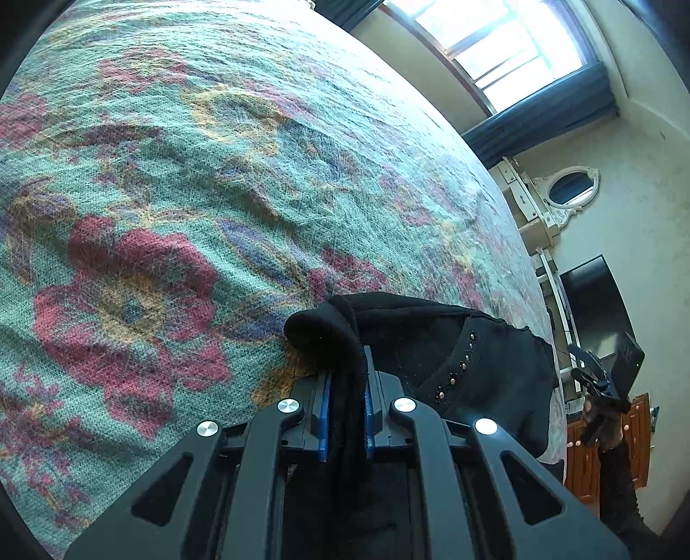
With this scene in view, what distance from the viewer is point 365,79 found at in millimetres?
429

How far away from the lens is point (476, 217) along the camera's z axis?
0.482m

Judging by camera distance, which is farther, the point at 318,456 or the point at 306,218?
the point at 306,218

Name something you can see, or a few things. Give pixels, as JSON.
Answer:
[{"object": "oval mirror", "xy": [569, 189]}, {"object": "dark screen", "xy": [595, 301]}, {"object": "window", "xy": [496, 38]}]

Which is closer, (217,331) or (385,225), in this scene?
(217,331)

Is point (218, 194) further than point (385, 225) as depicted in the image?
No

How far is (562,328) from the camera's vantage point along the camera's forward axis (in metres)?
1.549

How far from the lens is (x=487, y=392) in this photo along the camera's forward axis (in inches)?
8.10

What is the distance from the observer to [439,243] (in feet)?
0.919

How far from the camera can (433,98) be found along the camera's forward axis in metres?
2.321

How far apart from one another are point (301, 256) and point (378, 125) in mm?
285

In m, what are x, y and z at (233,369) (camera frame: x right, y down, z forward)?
(-0.044, 0.033, 0.095)

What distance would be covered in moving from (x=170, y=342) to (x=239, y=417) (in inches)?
1.52

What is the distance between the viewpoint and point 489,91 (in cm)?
215.5

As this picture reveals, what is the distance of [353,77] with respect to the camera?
0.381 metres

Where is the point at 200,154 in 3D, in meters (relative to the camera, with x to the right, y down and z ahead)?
(-0.080, -0.073, 0.118)

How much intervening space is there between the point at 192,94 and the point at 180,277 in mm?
141

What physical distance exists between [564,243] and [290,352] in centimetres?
291.9
